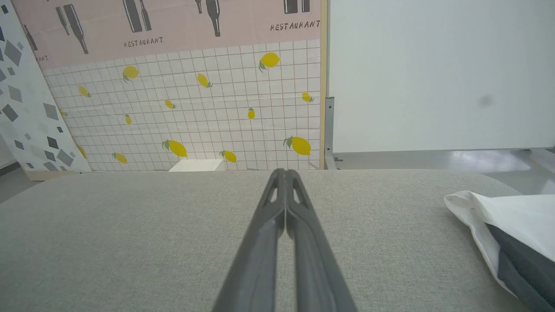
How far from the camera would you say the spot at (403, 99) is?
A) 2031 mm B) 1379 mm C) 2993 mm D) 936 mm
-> D
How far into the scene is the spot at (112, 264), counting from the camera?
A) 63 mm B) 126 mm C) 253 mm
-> C
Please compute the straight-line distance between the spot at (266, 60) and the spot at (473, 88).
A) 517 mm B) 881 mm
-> B
